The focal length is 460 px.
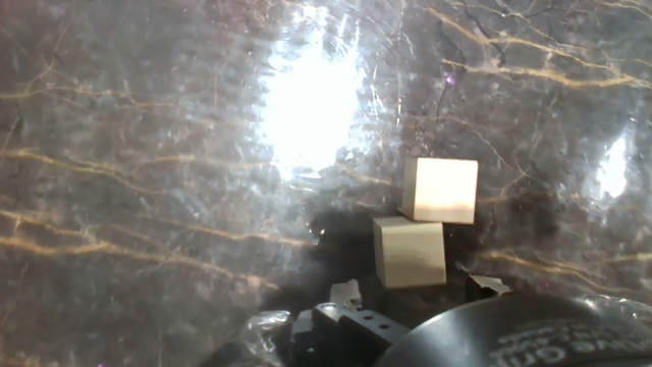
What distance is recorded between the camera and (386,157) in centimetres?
24.9

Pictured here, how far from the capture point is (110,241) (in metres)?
0.25

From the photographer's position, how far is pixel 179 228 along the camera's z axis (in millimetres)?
247

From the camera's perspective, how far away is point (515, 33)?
24.9 centimetres

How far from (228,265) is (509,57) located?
0.19m

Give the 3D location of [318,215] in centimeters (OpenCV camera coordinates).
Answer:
(-0.8, 1.6, 24.9)

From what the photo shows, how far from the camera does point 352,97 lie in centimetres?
24.7

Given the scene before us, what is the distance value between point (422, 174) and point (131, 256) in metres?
0.16

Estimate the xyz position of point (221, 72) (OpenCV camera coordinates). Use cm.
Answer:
(-5.9, -6.0, 24.4)

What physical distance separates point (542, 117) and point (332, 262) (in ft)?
0.46

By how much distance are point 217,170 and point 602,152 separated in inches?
8.26

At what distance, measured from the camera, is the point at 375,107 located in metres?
0.25

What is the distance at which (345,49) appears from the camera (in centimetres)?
24.6

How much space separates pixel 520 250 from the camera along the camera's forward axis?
0.834ft

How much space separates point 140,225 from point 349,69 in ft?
0.46

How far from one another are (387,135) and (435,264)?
73 mm

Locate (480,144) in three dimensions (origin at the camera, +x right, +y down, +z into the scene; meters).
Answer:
(0.080, -0.023, 0.251)

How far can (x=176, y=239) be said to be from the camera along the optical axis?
0.25 m
